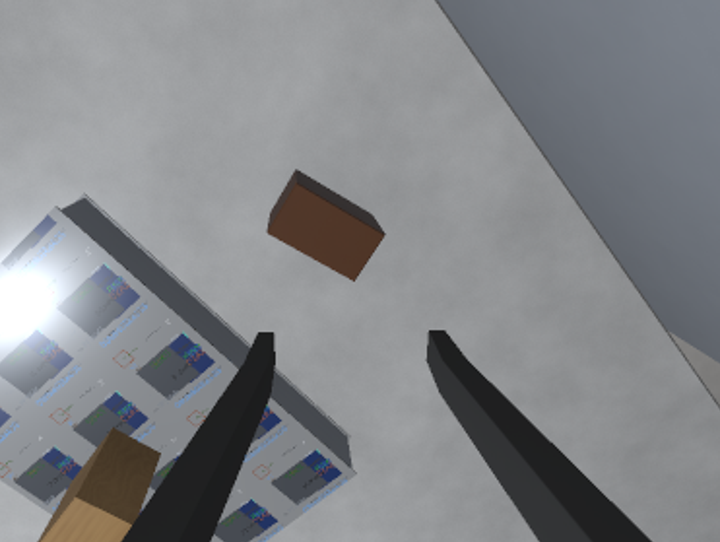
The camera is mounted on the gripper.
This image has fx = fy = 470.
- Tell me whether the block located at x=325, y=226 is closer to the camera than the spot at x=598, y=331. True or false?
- true
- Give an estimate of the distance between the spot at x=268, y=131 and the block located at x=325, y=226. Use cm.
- approximately 6.9 centimetres
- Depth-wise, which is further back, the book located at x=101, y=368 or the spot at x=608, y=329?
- the spot at x=608, y=329
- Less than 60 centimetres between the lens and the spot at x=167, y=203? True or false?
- true
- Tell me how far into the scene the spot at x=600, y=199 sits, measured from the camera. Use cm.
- approximately 90.2 centimetres
